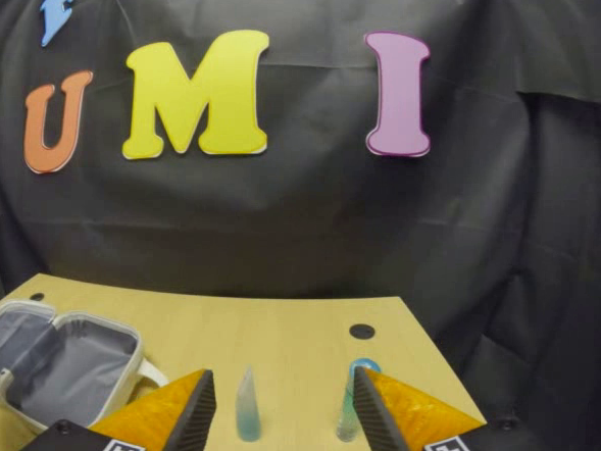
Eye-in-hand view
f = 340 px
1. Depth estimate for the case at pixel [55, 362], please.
About 42.3 centimeters from the camera.
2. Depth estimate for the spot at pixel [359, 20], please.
About 64.8 centimeters from the camera.
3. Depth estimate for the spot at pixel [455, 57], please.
About 68.2 centimeters from the camera.
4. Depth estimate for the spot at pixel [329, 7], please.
About 63.7 centimeters from the camera.
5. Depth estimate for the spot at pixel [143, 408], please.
About 9.4 centimeters from the camera.
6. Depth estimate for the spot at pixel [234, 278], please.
About 79.6 centimeters from the camera.
